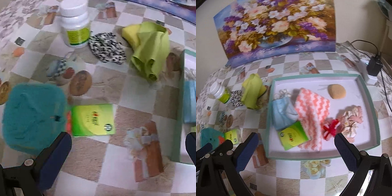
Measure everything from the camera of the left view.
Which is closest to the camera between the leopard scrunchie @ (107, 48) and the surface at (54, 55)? That would be the leopard scrunchie @ (107, 48).
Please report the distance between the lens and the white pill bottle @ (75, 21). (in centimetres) That's 21.3 cm.
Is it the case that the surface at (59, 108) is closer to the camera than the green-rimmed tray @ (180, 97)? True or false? True.
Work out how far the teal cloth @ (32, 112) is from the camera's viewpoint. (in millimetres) Roughly 139 mm from the viewpoint.
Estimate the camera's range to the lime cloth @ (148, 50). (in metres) 0.206 m or so.
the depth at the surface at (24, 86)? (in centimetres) About 15.2 cm from the camera.
